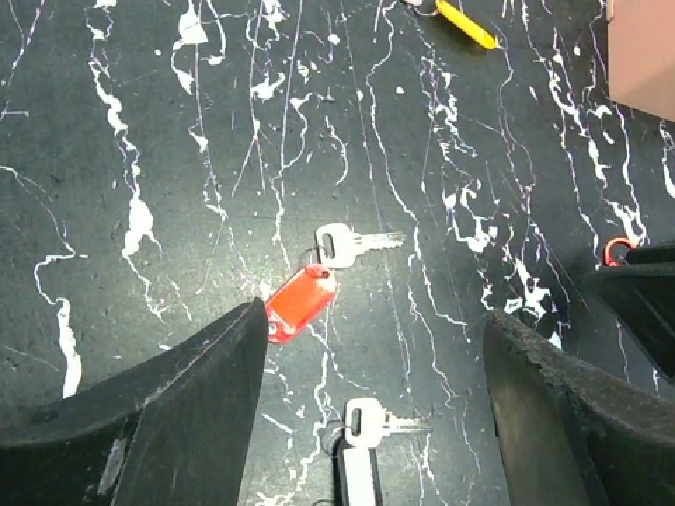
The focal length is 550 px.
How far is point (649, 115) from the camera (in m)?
0.418
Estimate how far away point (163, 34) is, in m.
0.283
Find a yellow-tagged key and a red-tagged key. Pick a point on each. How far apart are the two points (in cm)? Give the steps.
Yellow-tagged key: pixel (462, 23), depth: about 34.8 cm
Red-tagged key: pixel (302, 302), depth: about 28.4 cm
Gap across the image: about 19.4 cm
Depth gap = 34.8 - 28.4 = 6.4 cm
Straight-line distance = sqrt(gap across the image^2 + depth gap^2) = sqrt(19.4^2 + 6.4^2) = 20.4 cm
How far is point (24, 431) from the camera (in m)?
0.063
